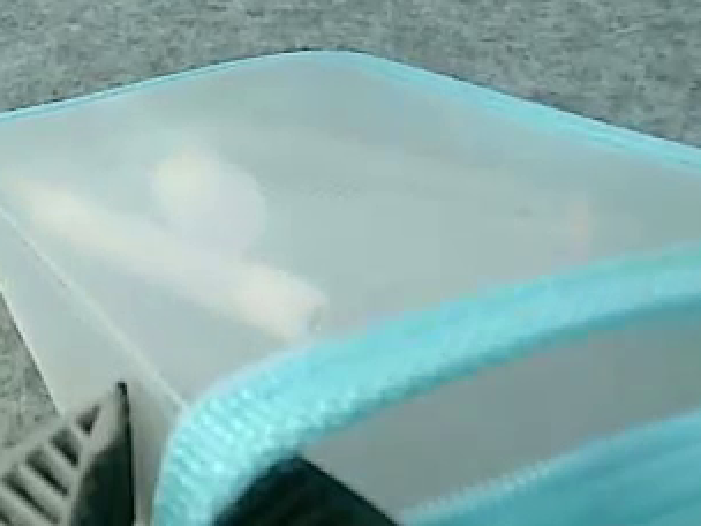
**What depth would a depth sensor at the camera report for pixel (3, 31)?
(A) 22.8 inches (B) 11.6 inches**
B

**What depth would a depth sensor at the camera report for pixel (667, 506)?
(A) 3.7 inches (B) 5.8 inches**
B

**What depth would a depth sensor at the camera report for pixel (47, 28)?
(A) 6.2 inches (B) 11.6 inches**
B

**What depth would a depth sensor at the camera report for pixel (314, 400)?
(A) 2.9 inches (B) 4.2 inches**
B

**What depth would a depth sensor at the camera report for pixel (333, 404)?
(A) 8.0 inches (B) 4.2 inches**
B

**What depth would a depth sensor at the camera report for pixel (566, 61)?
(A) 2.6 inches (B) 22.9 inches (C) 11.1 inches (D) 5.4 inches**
C

